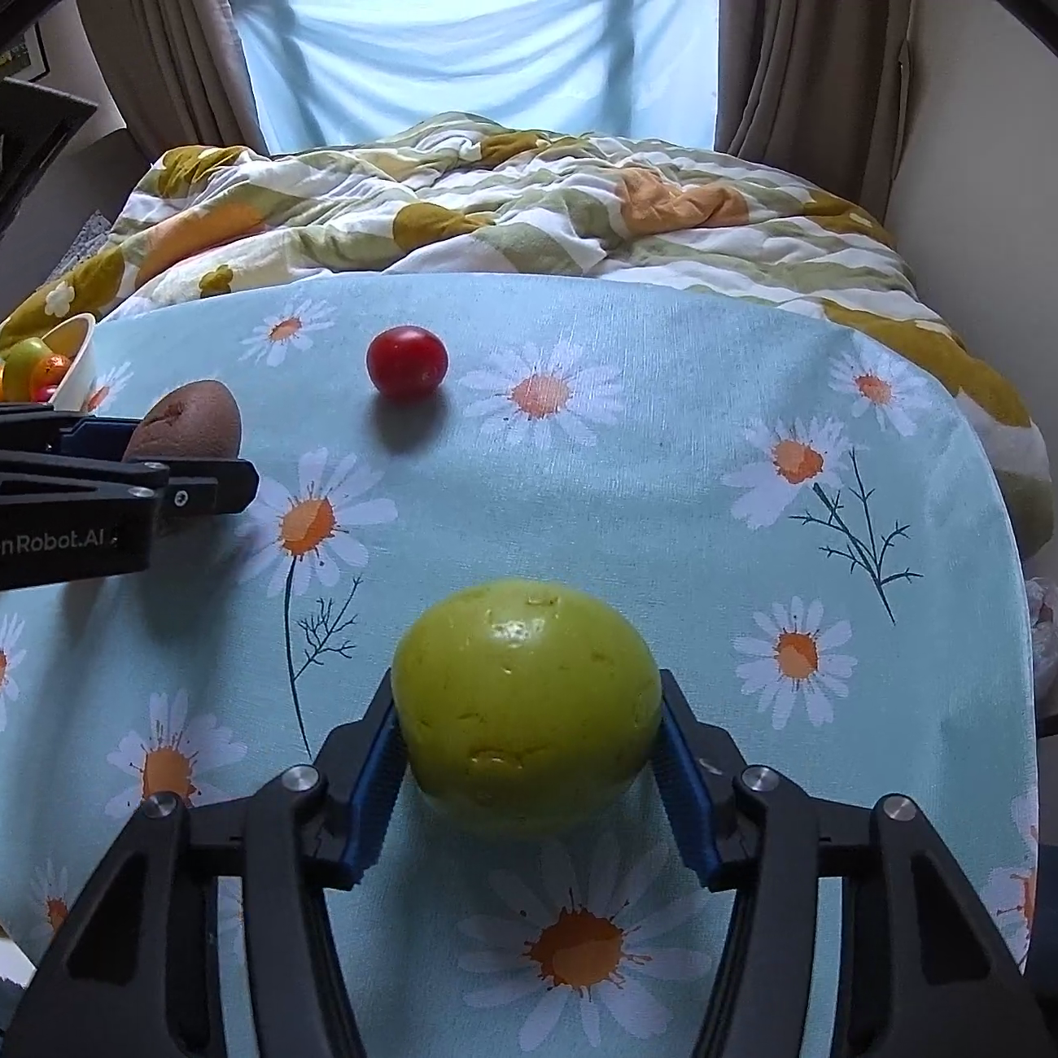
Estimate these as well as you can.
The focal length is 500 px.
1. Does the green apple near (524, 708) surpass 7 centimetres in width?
No
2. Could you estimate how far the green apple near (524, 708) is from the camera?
Approx. 8 centimetres
